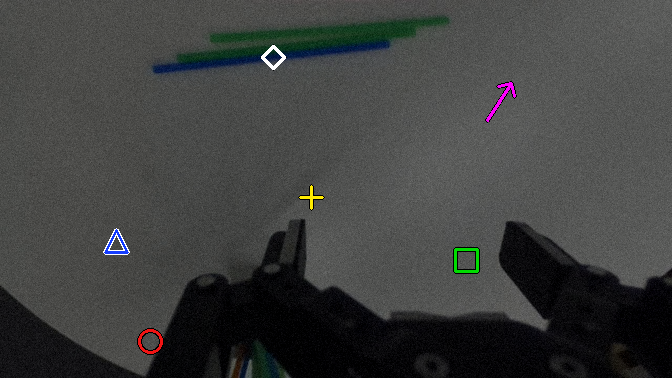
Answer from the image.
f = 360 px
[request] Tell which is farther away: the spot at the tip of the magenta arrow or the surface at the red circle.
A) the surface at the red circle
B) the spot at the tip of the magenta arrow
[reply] A)
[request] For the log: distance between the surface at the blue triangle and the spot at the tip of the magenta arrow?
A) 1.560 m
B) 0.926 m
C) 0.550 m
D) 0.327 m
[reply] C)
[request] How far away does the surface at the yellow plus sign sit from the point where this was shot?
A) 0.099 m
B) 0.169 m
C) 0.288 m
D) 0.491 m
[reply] D)
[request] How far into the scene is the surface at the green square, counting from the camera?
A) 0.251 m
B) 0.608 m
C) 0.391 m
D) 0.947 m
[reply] B)
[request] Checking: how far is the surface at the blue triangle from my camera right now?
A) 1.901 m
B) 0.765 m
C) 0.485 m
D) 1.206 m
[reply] C)
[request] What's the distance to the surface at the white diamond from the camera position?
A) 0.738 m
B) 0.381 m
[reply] B)
